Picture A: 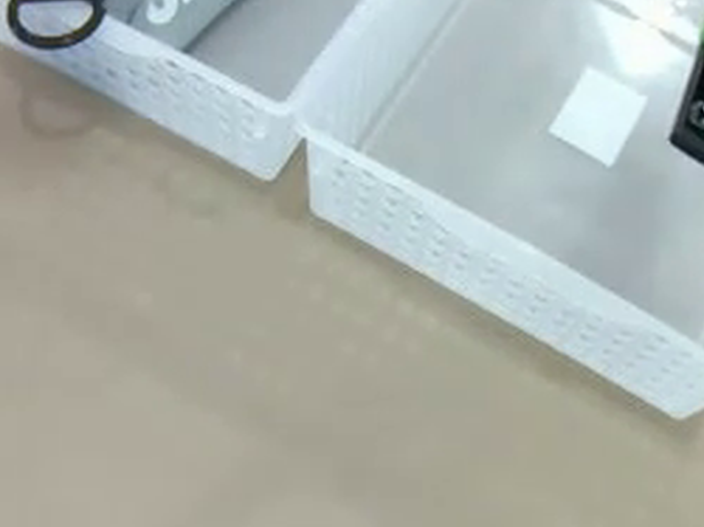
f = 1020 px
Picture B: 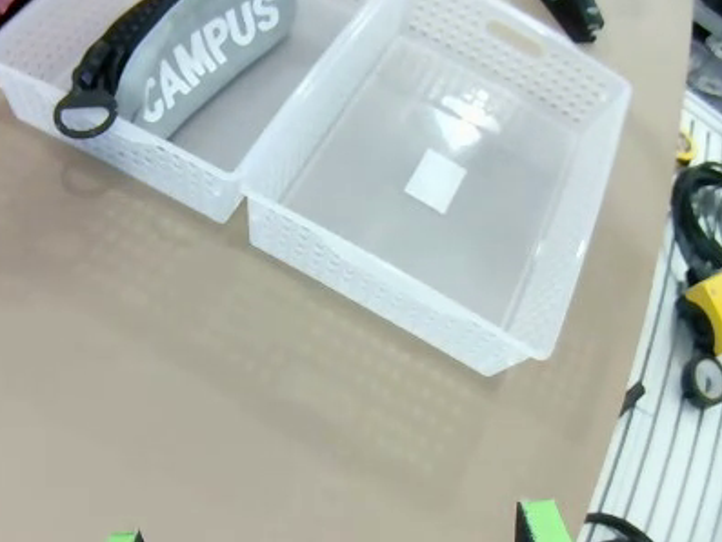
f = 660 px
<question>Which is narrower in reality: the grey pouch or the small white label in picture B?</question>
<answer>The small white label.</answer>
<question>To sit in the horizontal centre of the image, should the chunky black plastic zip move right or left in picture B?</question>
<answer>Right.</answer>
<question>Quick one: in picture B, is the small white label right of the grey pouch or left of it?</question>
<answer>Right.</answer>
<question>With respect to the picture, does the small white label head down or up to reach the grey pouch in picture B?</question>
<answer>Up.</answer>
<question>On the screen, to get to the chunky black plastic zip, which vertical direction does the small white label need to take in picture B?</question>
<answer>Up.</answer>
